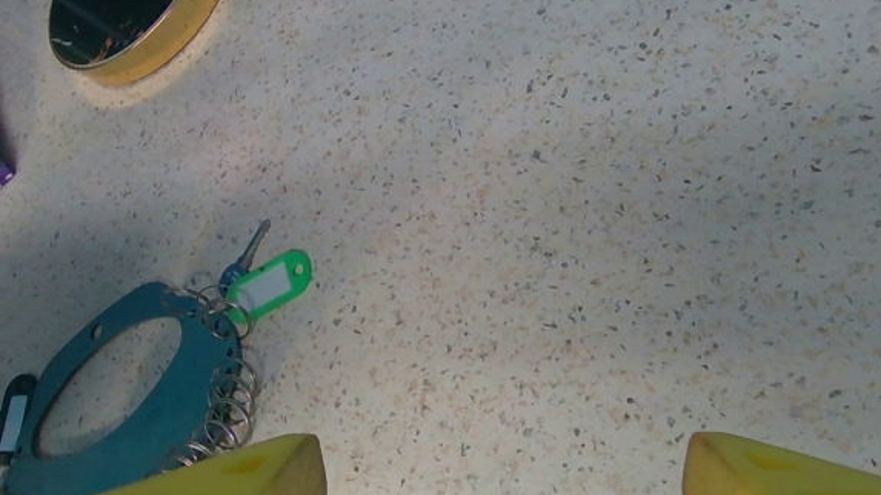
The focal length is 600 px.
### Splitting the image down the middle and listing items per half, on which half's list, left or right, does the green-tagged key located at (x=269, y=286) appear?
left

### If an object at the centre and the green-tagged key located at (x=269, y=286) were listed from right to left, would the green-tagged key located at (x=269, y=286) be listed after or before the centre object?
after

